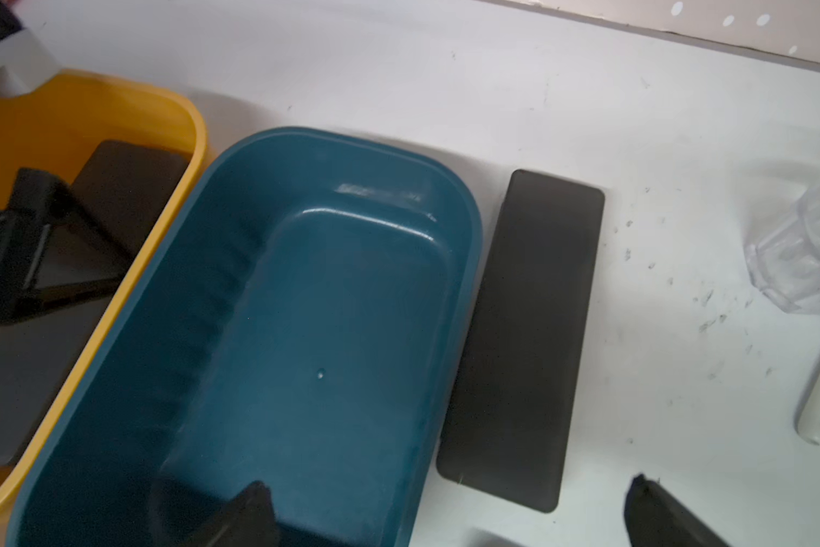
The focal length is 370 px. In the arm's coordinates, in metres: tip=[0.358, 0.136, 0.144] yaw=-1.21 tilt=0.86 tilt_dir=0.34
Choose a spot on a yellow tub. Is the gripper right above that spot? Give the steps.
Yellow tub: at (44, 130)
Going straight down, the gripper lands at: (445, 477)
Error right in the image ≈ -0.281 m
Error up in the image ≈ 0.200 m
Image right, in the arm's axes = (cos(yaw), sin(yaw)) = (cos(-1.21), sin(-1.21)) = (0.353, -0.936)
Image up, in the arm's axes = (-sin(yaw), cos(yaw)) = (0.936, 0.353)
Move = error right × image right + error up × image up = -0.281 × (0.353, -0.936) + 0.200 × (0.936, 0.353) = (0.088, 0.334) m
Goal = tip + move = (0.358, 0.136) + (0.088, 0.334) = (0.446, 0.470) m
Distance to move = √(0.088² + 0.334²) = 0.345 m
Lined up (within 0.02 m)? 0.345 ≥ 0.02, so no
